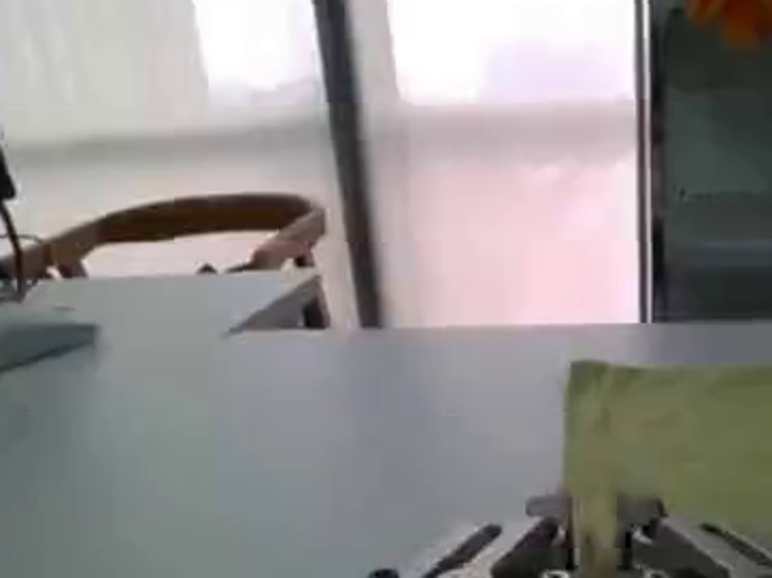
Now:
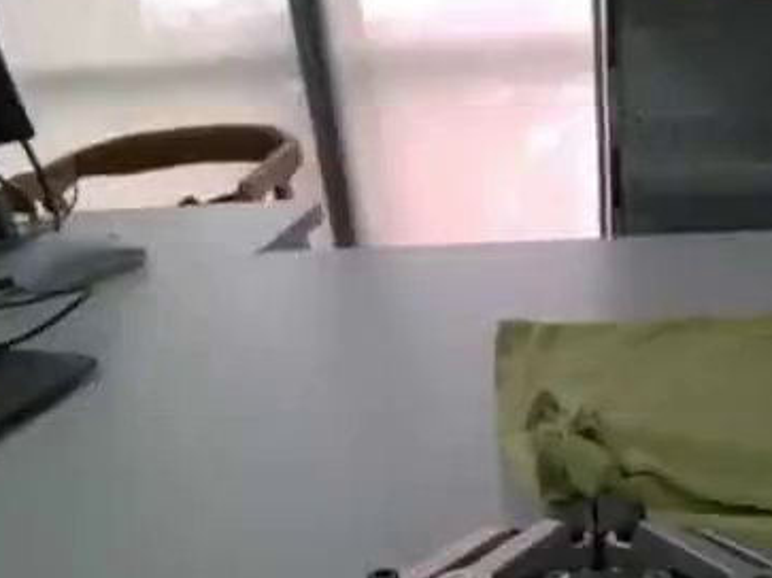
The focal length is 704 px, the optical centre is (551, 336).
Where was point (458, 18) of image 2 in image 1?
[494, 87]
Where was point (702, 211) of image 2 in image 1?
[752, 290]
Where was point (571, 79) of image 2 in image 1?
[613, 150]
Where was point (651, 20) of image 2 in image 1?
[698, 82]
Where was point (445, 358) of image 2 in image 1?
[420, 495]
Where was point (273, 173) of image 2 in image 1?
[292, 242]
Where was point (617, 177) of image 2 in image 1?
[660, 252]
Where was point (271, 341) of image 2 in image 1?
[197, 457]
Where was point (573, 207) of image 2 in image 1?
[610, 283]
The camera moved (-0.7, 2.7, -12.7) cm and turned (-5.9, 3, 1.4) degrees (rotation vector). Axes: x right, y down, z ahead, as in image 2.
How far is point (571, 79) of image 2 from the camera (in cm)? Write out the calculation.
In image 1: (613, 150)
Lens distortion: small
Corrected for the turn = (613, 150) rotated by (5.9, -3, -1.4) degrees = (572, 70)
Parallax in y = 70 − 79 = -9 px, too small to triangulate
Depth by eye ≈ 162.5 cm
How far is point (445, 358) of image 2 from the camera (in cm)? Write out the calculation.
In image 1: (420, 495)
Lens distortion: small
Corrected for the turn = (420, 495) rotated by (5.9, -3, -1.4) degrees = (387, 425)
Parallax in y = 425 − 358 = 67 px
Pixels from centre = 425 − 336 = 89 px
Depth = (focal length × move down − pixels from centre × move ahead) / parallax = (704 × 2.7 − 89 × (-12.7)) / 67 = (1900.8 − (-1130.3)) / 67 = 3031.1 / 67 = 45.2 cm
